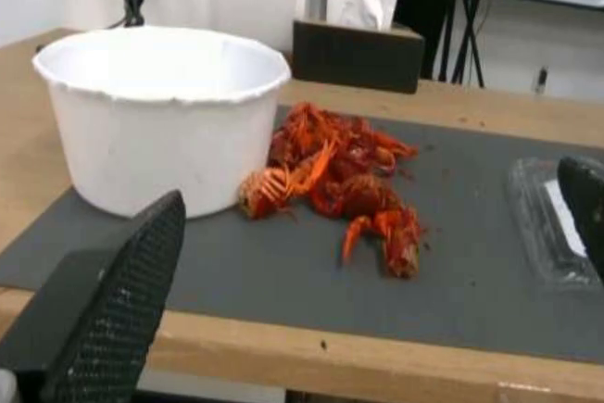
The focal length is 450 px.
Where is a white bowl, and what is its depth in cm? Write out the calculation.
Pixel: (162, 110)
Opposite edges: (57, 118), (272, 124)
Span in pixels = √((272 − 57)² + (124 − 118)²) = 215 px
True span ≈ 17.8 cm
Depth = focal length × true span ÷ span in pixels = 450 × 17.8 ÷ 215 = 37.3 cm
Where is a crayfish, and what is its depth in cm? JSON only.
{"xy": [329, 158], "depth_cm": 45.7}
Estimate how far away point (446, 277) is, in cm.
36.5
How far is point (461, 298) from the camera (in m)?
0.345
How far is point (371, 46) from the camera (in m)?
0.781
